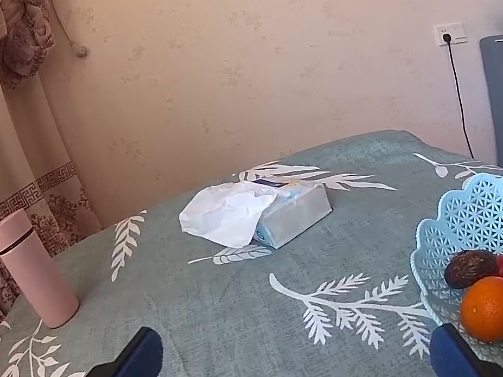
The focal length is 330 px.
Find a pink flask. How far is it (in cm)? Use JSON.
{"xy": [34, 276], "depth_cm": 33.5}
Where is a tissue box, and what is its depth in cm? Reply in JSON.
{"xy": [294, 214], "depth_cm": 37.6}
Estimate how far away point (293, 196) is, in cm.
37.1
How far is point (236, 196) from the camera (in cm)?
37.3
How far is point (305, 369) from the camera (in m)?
0.222
